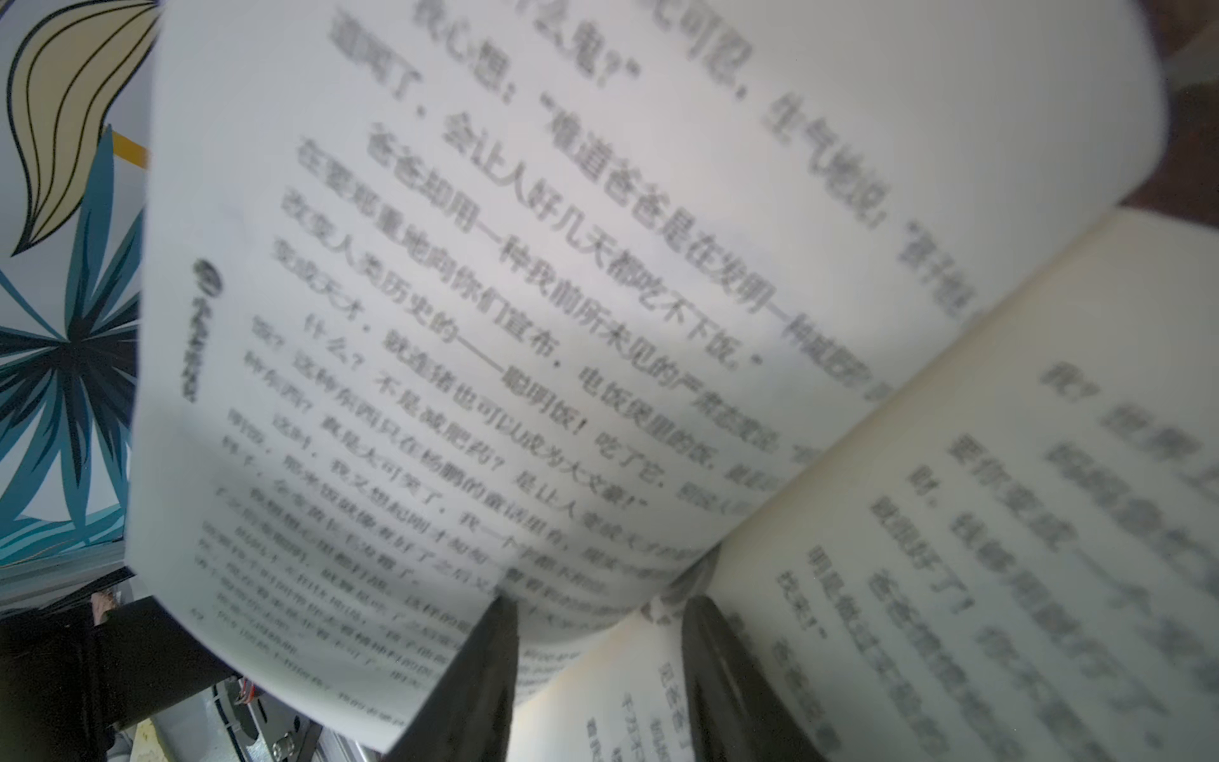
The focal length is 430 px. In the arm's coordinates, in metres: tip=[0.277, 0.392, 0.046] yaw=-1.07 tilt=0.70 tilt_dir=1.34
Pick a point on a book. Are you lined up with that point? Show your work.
Book: at (569, 268)
Spot straight below the gripper: (601, 618)
Offset right in the picture ≈ 0.015 m, ignoring height (the point only appears left of the landing spot because of the viewpoint)
Offset up in the picture ≈ 0.065 m
Picture right, in the arm's axes = (cos(yaw), sin(yaw)) = (cos(-1.07), sin(-1.07)) = (0.480, -0.877)
Picture up, in the arm's axes = (-sin(yaw), cos(yaw)) = (0.877, 0.480)
Move = offset right × picture right + offset up × picture up = 0.015 × (0.480, -0.877) + 0.065 × (0.877, 0.480) = (0.064, 0.018) m
Target = tip + move = (0.277, 0.392) + (0.064, 0.018) = (0.341, 0.410) m
Distance to move = √(0.064² + 0.018²) = 0.066 m
Lined up (within 0.02 m)? 0.066 ≥ 0.02, so no
